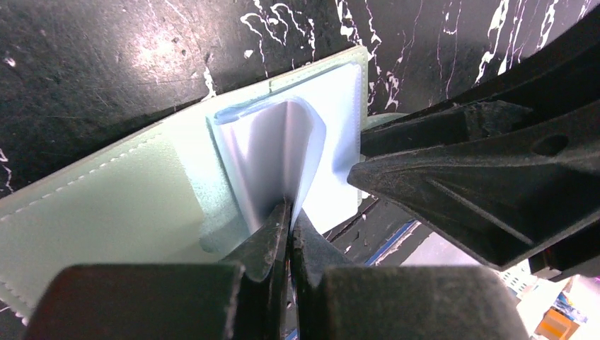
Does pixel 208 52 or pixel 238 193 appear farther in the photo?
pixel 238 193

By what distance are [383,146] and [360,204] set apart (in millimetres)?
62

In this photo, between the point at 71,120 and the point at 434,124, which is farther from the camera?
the point at 434,124

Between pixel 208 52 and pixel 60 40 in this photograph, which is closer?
pixel 60 40

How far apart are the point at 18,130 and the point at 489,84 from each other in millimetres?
173

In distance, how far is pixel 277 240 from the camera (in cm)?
9.7

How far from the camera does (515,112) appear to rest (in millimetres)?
132

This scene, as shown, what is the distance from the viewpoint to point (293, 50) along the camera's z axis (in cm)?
12.5

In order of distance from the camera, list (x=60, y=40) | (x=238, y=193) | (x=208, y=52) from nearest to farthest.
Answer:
(x=60, y=40)
(x=208, y=52)
(x=238, y=193)

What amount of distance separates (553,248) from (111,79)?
17.9 centimetres

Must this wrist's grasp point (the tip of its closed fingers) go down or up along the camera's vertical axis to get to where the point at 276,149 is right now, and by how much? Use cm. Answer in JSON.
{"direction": "up", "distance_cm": 2.8}

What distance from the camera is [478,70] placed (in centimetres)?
23.7

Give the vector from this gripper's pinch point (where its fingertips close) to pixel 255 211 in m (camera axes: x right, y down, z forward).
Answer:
(-0.016, 0.000, -0.006)

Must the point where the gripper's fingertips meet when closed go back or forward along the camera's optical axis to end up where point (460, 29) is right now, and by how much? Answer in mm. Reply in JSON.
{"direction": "forward", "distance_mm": 46}

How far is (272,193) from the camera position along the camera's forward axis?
14.1 centimetres

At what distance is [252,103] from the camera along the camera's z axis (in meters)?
0.122

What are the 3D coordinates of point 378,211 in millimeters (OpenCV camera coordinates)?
(67, 30, 242)

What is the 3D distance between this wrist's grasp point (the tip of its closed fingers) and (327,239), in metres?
0.068

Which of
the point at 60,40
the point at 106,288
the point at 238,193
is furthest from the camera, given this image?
the point at 238,193

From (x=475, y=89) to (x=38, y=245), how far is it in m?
0.181

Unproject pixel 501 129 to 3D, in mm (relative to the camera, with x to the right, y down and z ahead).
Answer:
(95, -20, 139)

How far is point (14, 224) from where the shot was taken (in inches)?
3.53

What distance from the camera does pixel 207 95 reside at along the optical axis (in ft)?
0.364

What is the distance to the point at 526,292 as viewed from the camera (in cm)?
61.3

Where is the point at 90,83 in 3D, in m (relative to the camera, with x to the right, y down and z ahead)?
(-0.059, -0.026, 0.087)

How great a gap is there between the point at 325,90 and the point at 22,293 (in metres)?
0.135

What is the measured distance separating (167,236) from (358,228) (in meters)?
0.149
